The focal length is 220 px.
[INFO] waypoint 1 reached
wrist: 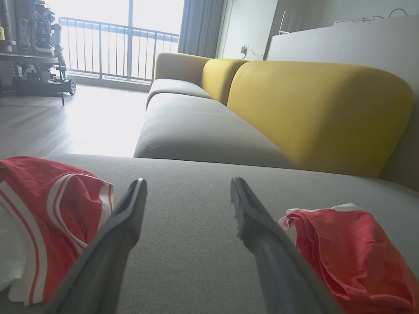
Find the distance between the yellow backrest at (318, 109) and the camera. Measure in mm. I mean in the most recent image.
Estimated at 760 mm.
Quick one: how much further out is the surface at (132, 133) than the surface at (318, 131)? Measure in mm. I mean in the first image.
937 mm farther.
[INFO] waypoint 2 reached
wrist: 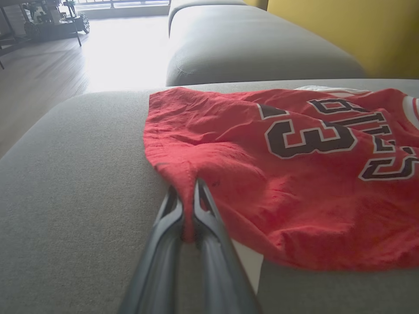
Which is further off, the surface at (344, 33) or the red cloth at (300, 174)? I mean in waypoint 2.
The surface at (344, 33).
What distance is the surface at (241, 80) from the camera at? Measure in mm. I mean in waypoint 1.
That's 1450 mm.
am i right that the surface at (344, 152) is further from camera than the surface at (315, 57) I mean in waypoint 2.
no
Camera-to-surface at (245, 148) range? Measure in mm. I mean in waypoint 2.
The camera is 234 mm from the surface at (245, 148).
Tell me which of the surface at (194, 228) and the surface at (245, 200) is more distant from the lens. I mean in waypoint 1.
The surface at (194, 228) is further away.
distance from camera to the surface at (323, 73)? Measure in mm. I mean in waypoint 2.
It's about 611 mm away.
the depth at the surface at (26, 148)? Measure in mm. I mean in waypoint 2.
272 mm or so.
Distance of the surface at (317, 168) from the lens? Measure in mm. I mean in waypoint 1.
785 mm or so.
